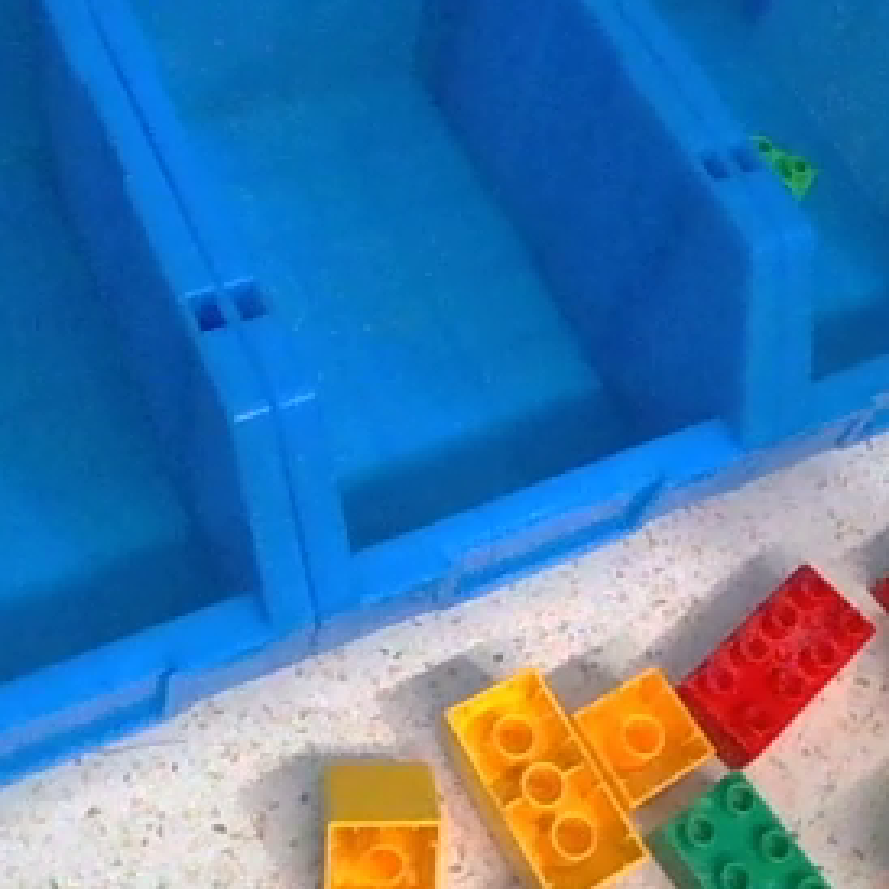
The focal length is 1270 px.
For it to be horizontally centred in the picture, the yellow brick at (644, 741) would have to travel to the left.
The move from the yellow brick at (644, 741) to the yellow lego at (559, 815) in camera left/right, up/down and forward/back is 1.1 inches to the left, 0.6 inches down and 0.9 inches back.
